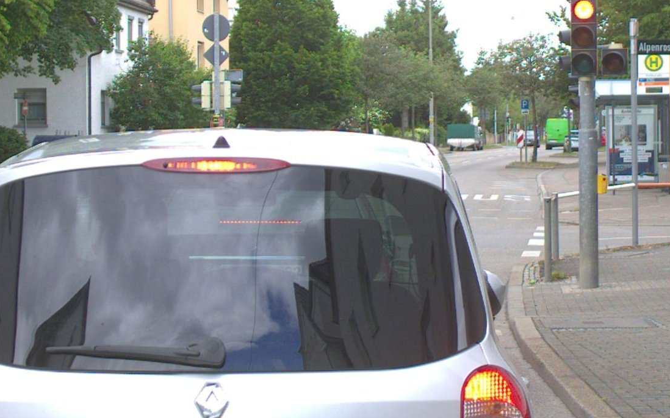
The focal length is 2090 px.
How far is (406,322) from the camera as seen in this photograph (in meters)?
4.85

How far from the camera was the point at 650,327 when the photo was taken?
16504 millimetres

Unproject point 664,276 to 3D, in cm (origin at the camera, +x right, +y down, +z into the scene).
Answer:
(353, 71, 2241)

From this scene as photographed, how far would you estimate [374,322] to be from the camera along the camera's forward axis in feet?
16.1

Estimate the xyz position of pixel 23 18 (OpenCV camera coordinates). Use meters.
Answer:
(-9.36, -5.70, 62.75)

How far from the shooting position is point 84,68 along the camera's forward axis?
78.6 m

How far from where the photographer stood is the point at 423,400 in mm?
4799

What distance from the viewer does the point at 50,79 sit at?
78907mm

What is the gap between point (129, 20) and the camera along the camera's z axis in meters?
75.9

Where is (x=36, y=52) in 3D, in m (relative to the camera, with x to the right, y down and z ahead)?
(-9.55, -4.99, 66.87)

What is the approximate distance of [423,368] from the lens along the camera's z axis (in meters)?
4.79

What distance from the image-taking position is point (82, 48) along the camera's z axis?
68.9m
